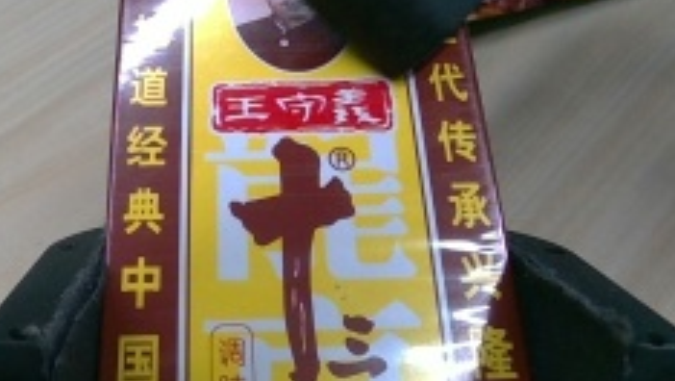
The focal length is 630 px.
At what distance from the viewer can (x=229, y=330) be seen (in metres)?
0.08

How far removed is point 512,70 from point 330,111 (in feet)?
0.52

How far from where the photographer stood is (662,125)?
0.725 feet

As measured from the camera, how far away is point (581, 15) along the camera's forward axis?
0.26 meters

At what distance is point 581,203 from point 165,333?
15.6cm

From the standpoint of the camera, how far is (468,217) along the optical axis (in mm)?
90

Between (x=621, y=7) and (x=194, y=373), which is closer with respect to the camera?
(x=194, y=373)

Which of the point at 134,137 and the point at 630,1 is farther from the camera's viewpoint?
the point at 630,1

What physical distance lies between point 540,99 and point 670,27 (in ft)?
0.21

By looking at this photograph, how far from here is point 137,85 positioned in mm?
92

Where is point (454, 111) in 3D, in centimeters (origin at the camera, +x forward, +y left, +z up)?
(9.6, -1.7, 1.1)

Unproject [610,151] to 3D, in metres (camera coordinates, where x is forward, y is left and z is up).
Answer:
(0.214, -0.085, 0.012)

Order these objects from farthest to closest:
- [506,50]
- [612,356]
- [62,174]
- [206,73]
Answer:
[506,50] → [62,174] → [206,73] → [612,356]

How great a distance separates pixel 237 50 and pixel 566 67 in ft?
0.56

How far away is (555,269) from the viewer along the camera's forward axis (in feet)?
0.28

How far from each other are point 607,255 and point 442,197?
118 mm

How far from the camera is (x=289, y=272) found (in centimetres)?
8.3

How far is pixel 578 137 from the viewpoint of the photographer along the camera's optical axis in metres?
0.22

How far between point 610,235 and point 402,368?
0.13m

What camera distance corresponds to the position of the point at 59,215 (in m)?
0.19

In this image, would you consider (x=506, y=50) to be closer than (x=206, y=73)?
No

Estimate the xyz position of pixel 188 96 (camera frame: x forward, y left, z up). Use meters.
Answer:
(0.092, 0.022, 0.014)

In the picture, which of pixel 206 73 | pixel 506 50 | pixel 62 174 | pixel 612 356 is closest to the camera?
pixel 612 356
